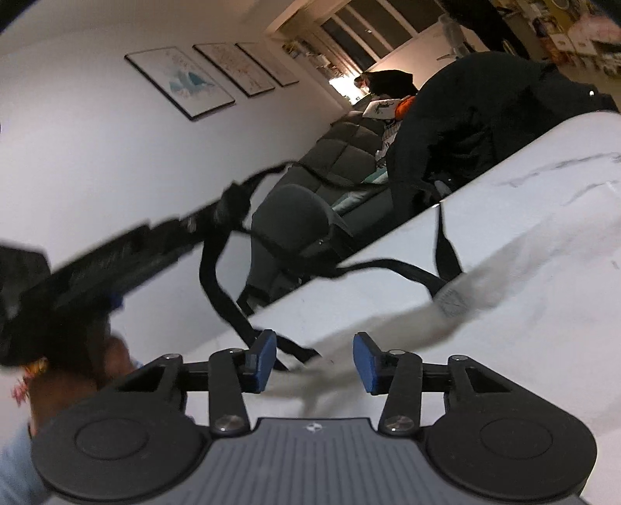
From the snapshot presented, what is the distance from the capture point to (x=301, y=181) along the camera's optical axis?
1.563m

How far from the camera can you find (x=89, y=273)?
0.316ft

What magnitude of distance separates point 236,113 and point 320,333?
1816mm

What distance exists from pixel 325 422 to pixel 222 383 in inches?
1.26

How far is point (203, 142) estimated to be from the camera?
1.368 meters

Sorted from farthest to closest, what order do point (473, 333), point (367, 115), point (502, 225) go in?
point (367, 115) > point (502, 225) > point (473, 333)

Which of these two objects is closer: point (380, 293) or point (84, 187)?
point (380, 293)

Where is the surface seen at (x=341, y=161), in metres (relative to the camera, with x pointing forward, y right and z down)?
(1.866, 0.196, -0.728)

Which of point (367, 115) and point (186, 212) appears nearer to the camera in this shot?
point (186, 212)

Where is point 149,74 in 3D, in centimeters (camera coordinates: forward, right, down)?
(119.6, -95.3, -113.1)

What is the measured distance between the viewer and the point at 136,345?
0.800 metres

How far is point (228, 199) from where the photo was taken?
149 mm

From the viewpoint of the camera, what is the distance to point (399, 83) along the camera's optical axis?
10.192ft

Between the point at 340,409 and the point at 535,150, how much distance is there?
0.340 m

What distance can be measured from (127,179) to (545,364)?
130.4 cm

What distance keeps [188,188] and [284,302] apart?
3.256ft

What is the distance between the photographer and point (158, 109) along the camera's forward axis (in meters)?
1.195

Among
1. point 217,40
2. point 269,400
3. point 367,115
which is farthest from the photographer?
point 367,115

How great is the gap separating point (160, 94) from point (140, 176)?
633 millimetres

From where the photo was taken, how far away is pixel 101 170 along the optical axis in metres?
0.878

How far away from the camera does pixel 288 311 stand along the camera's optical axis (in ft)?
1.442

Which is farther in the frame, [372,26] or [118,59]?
[372,26]

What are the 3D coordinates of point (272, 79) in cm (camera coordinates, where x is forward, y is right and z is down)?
(227.2, -37.9, -176.1)
